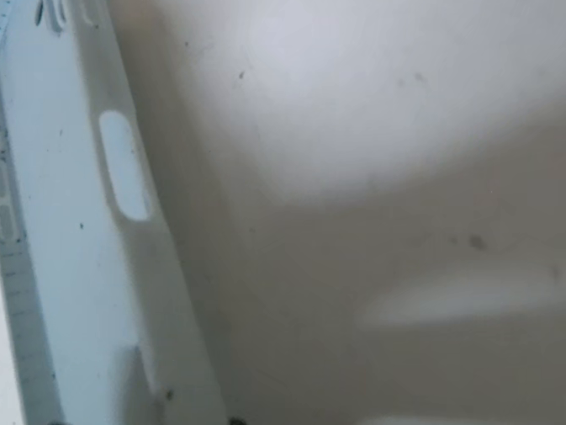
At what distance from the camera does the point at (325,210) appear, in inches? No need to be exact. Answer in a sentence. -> The point at (325,210) is at a depth of 4 inches.
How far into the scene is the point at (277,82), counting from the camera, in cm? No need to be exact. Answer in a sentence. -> The z-distance from the camera to the point at (277,82) is 11 centimetres.
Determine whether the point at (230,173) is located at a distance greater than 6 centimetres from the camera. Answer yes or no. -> yes
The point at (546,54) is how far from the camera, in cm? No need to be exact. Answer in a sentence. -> The distance from the camera to the point at (546,54) is 8 centimetres.
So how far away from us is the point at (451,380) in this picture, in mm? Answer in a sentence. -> The point at (451,380) has a depth from the camera of 95 millimetres.
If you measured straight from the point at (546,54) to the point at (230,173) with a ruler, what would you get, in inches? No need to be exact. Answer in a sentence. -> A straight line from the point at (546,54) to the point at (230,173) would be 2 inches long.
